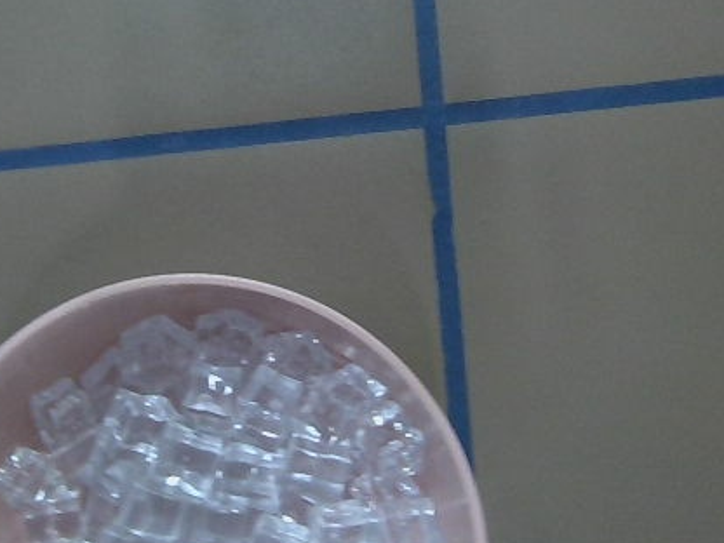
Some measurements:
Question: would the ice seen at (26, 481) be more than 60 mm across
(yes/no)
Answer: no

Question: Need depth of the ice seen at (26, 481) from the camera. Measure in millimetres.
Answer: 326 mm

